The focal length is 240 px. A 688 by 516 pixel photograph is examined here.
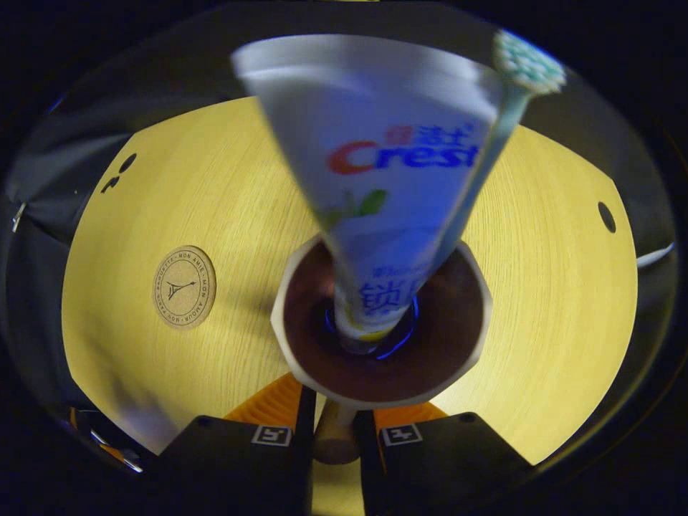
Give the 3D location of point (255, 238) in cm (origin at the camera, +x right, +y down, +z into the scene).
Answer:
(-8.0, -2.1, 19.7)

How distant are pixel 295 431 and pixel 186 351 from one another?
0.18 m

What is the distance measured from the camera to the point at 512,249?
0.578 feet

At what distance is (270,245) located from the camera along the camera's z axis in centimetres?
19.4

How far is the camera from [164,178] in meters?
0.24

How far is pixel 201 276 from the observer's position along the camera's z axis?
192mm

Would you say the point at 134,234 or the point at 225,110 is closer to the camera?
the point at 134,234

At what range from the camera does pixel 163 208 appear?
0.724 feet

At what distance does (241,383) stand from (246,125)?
0.35 meters

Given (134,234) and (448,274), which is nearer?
(448,274)

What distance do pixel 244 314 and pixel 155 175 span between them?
29.1cm

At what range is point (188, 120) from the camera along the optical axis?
0.28m

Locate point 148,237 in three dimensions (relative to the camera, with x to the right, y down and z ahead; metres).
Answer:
(-0.244, -0.032, 0.212)

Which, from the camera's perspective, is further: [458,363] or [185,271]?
[185,271]

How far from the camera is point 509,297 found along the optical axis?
16.5 cm

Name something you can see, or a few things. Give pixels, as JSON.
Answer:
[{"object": "toothpaste tube", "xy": [388, 179]}, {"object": "white cup", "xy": [287, 301]}, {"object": "toothbrush", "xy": [527, 65]}]

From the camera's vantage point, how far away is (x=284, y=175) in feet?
0.70

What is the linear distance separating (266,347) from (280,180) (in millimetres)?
178
